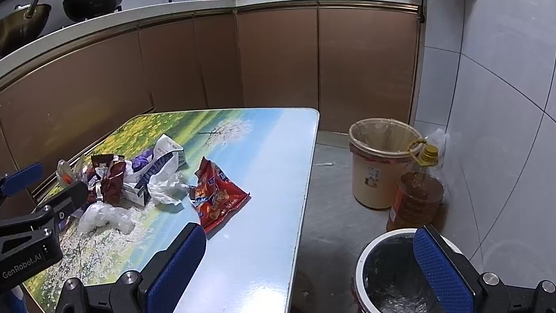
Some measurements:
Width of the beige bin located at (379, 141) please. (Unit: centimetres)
Looks like 19.5 cm.
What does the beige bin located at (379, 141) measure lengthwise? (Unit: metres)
My estimate is 0.350 m.
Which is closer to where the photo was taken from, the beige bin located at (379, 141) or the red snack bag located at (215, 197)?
The closer one is the red snack bag.
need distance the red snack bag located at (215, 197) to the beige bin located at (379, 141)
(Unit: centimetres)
I'd say 80.4 cm.
